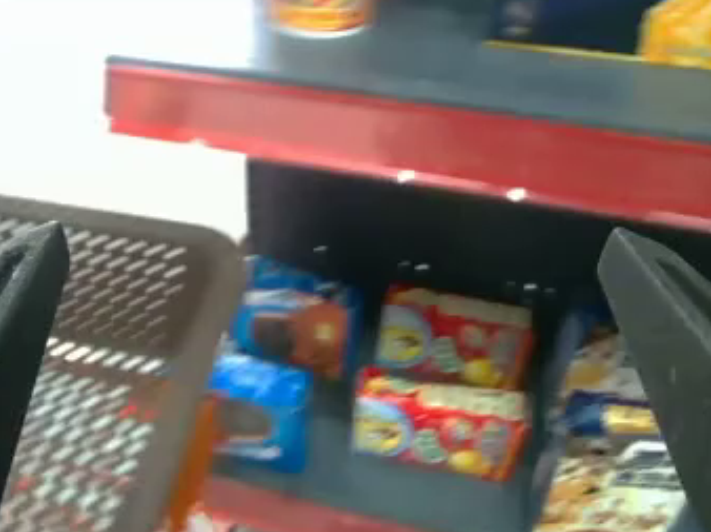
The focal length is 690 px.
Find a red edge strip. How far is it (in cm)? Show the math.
Location: (697, 186)
Endpoints: (525, 198), (537, 121)
Apparent span = √((537 − 525)² + (198 − 121)²) = 78 px
Actual span ≈ 3.9 cm
Depth = focal length × actual span ÷ apparent span = 690 × 3.9 ÷ 78 = 34.5 cm
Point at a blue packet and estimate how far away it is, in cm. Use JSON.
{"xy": [259, 394], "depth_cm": 60.4}
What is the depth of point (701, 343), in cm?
9.5
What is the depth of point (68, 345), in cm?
37.3
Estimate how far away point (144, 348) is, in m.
0.36
